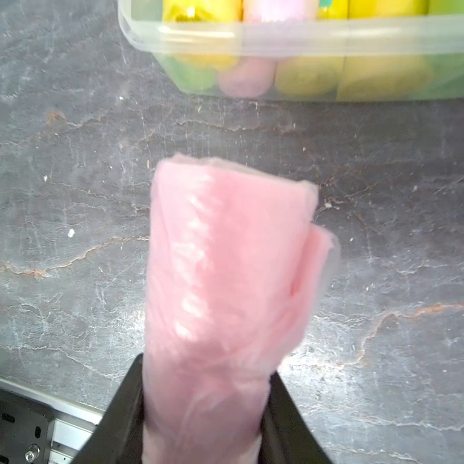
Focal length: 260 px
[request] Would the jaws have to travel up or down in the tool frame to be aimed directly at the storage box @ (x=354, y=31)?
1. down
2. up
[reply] 2
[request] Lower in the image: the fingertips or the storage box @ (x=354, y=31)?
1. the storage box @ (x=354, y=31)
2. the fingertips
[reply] 2
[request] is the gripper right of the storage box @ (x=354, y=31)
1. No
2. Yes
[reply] 1
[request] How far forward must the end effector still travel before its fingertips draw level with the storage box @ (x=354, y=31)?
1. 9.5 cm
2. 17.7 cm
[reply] 1
